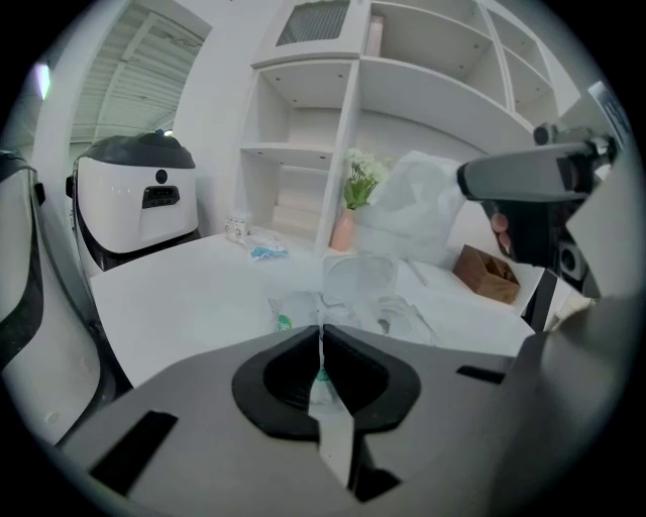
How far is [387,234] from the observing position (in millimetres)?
517

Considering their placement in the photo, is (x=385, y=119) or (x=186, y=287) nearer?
(x=186, y=287)

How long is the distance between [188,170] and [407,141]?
87.6cm

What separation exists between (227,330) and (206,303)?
56 mm

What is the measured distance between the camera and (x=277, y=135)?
446mm

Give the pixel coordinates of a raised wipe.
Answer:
(415,202)

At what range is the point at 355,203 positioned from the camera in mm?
405

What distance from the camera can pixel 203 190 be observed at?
2.280 feet

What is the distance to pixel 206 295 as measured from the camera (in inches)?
6.87

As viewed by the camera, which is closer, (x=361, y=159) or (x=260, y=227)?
(x=361, y=159)

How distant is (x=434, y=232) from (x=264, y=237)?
56.8 centimetres

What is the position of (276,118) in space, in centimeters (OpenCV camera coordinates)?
(-15.1, -45.9, 40.1)

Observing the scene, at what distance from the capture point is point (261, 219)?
1.751 ft

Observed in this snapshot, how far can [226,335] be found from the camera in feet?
0.435

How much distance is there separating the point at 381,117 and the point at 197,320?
72.2 centimetres

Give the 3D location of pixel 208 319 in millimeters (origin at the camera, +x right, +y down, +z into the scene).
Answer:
(-129, 75, 143)

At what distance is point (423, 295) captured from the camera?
0.970 feet

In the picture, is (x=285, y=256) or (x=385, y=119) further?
(x=385, y=119)
